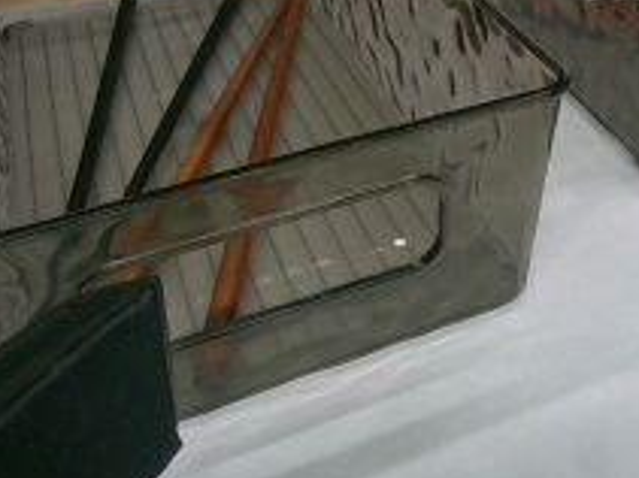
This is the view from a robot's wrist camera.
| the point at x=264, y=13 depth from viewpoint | 34.9 centimetres. |
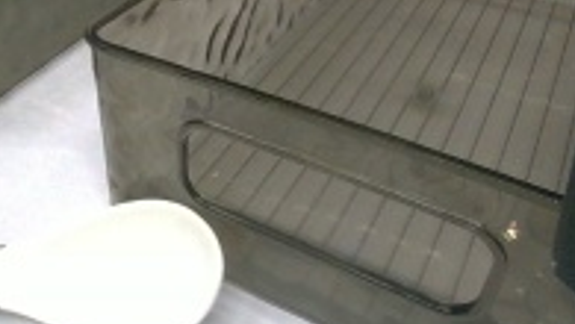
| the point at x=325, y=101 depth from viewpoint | 28.3 centimetres. |
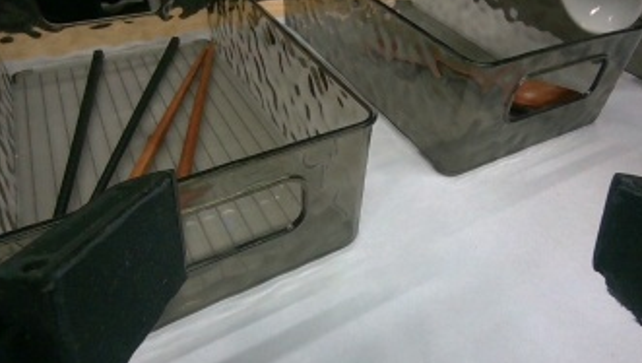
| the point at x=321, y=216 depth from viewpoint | 18.9 centimetres. |
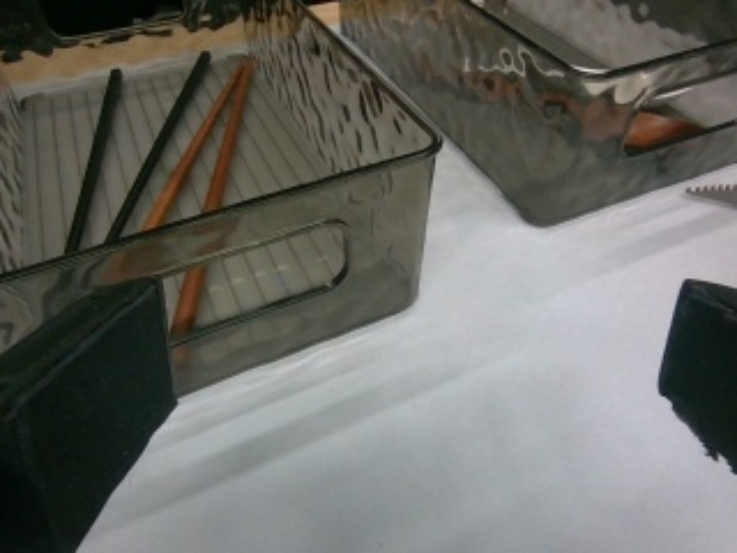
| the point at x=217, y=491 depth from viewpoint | 16.0 centimetres. |
